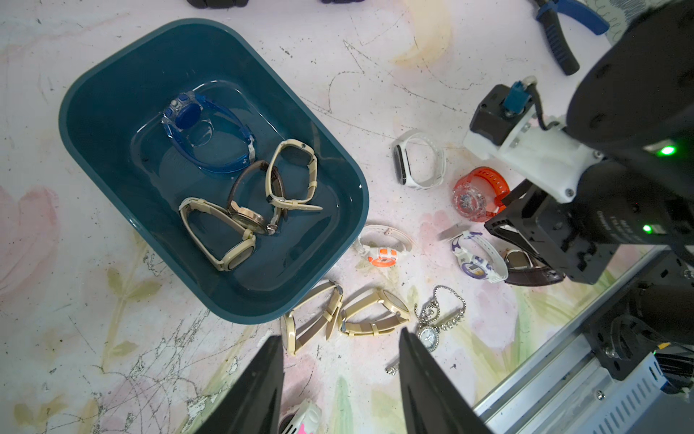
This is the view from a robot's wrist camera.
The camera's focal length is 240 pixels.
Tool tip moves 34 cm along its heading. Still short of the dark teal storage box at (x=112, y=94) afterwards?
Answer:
No.
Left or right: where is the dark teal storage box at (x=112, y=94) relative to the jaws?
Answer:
left
